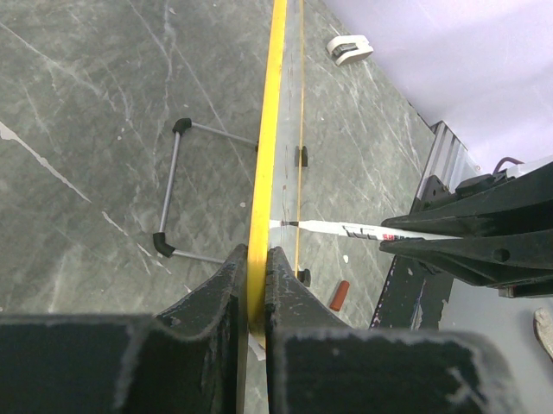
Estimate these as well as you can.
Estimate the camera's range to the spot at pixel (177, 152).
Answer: about 39.1 cm
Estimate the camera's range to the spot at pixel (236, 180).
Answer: about 42.2 cm
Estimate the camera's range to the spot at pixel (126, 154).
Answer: about 35.7 cm
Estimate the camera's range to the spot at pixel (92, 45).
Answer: about 37.8 cm
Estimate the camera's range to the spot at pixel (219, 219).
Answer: about 39.1 cm
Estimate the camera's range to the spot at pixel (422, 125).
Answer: about 75.4 cm
